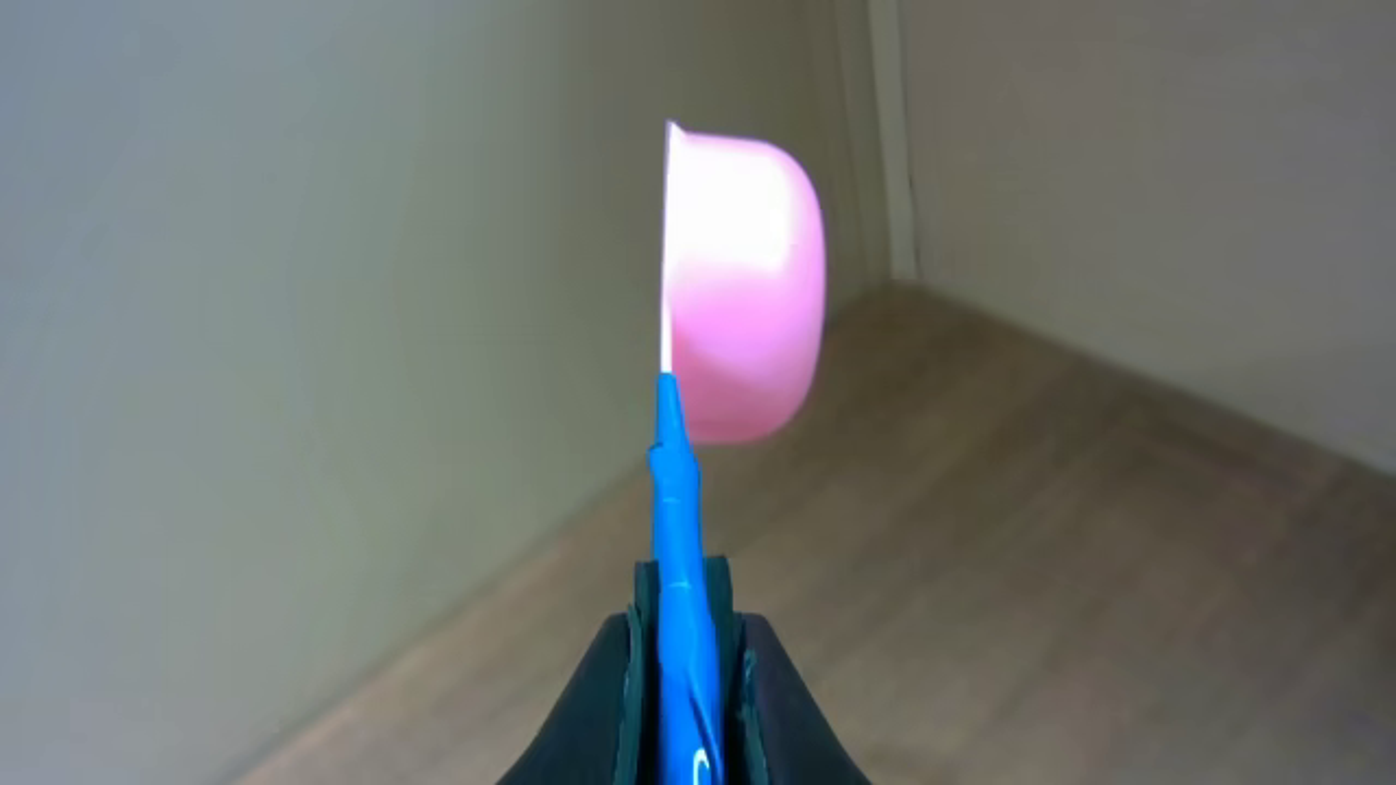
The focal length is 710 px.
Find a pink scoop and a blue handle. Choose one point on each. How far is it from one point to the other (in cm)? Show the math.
Pink scoop: pixel (744, 227), depth: about 13.0 cm
Blue handle: pixel (690, 698), depth: about 7.1 cm
Offset across the image: about 6.2 cm
Depth offset = 13.0 - 7.1 = 5.9 cm
Total distance = sqrt(offset across the image^2 + depth offset^2) = sqrt(6.2^2 + 5.9^2) = 8.6 cm
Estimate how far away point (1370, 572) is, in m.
0.417
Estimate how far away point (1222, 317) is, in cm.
49.8
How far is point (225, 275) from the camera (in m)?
0.391
